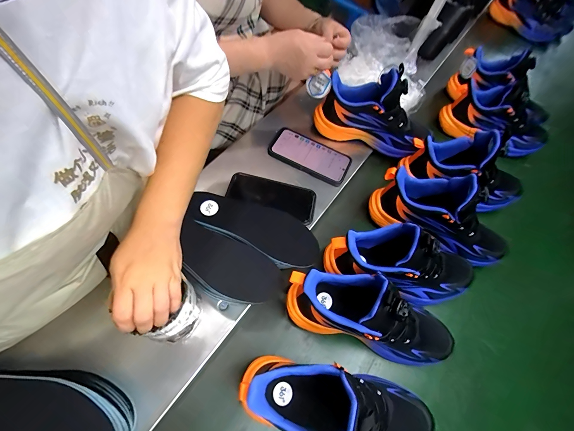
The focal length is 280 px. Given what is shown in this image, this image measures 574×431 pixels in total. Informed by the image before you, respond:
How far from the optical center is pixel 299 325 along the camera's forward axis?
1.424 ft

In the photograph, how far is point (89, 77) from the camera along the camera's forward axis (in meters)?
0.187

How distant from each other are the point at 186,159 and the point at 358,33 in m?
0.673

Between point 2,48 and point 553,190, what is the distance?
3.247ft

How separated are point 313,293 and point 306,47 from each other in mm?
386

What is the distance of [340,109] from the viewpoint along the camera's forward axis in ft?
1.829

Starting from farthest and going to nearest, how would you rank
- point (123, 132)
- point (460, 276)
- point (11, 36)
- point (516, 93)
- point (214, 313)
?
point (516, 93) > point (460, 276) > point (214, 313) > point (123, 132) > point (11, 36)

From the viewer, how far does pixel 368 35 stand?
2.447 feet

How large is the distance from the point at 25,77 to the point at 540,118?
3.144 ft

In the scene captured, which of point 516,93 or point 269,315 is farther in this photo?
point 516,93

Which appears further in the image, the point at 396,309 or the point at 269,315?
the point at 269,315

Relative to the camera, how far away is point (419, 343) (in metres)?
0.409

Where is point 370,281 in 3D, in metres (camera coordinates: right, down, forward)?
(0.119, 0.094, 0.398)

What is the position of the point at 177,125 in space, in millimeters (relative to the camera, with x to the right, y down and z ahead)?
(-123, -101, 315)

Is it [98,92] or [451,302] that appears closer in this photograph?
[98,92]

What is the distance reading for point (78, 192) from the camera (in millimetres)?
214

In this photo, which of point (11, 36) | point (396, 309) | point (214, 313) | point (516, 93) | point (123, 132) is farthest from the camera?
point (516, 93)

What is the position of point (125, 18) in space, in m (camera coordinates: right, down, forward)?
(-0.110, -0.135, 0.192)

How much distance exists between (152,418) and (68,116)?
1.410 feet

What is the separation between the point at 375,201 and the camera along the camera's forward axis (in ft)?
1.770

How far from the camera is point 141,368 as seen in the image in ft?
1.453

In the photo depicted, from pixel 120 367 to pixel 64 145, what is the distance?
0.386m

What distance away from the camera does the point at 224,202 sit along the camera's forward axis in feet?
1.463
